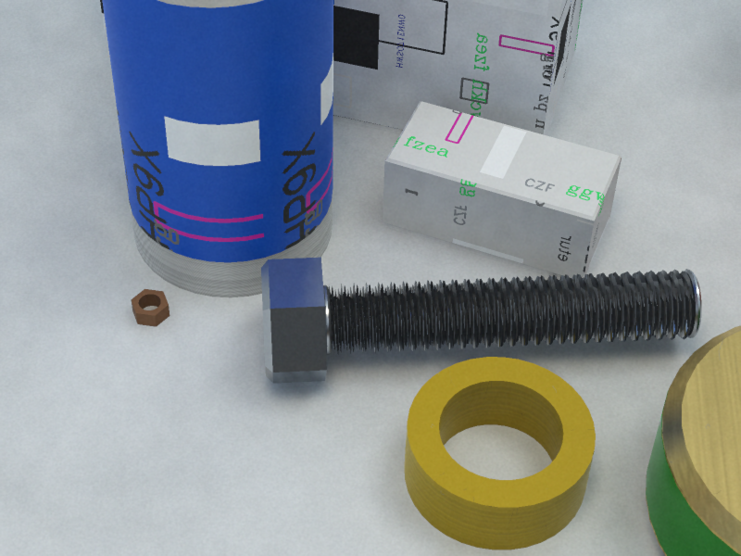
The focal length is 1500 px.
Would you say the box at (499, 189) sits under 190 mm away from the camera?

No.

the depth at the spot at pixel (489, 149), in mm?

446

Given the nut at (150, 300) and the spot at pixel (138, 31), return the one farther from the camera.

nut at (150, 300)

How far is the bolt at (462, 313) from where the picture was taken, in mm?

409

